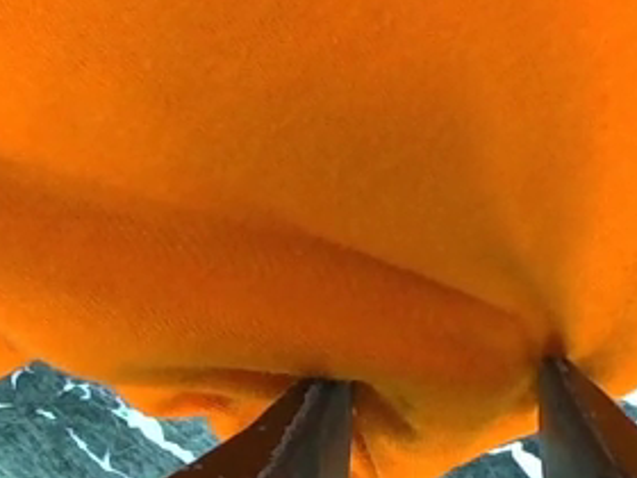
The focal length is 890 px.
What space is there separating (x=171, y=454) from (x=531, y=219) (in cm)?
8.0

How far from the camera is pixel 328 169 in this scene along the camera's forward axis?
0.131m

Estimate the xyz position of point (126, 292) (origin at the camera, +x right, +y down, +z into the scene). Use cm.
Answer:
(-2.7, 0.8, 13.4)

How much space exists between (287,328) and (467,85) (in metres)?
0.045

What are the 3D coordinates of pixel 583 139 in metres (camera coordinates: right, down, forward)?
(0.039, -0.015, 0.127)

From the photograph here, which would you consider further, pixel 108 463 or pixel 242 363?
pixel 108 463

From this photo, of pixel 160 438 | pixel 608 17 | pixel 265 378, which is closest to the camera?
pixel 608 17

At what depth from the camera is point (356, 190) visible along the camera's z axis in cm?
13.2

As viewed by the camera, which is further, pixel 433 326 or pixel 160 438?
pixel 160 438

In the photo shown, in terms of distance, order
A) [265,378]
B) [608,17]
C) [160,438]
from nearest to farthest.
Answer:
[608,17] → [265,378] → [160,438]

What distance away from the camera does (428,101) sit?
0.412ft

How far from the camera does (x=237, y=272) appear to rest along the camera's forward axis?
13.5 centimetres

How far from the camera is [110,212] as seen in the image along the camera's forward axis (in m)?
0.136

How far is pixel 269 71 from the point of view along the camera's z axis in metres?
0.126

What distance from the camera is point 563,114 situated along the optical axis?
12.6 centimetres

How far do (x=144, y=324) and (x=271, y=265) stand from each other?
2.0 cm

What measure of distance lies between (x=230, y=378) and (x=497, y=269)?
45 millimetres

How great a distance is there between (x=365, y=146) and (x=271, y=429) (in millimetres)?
42

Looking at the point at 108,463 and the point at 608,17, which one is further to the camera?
the point at 108,463

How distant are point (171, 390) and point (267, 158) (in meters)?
0.043

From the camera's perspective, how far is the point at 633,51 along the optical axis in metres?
0.123

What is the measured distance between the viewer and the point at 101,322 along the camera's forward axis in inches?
5.29

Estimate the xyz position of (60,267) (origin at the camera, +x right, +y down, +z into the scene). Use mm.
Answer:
(-36, 4, 134)
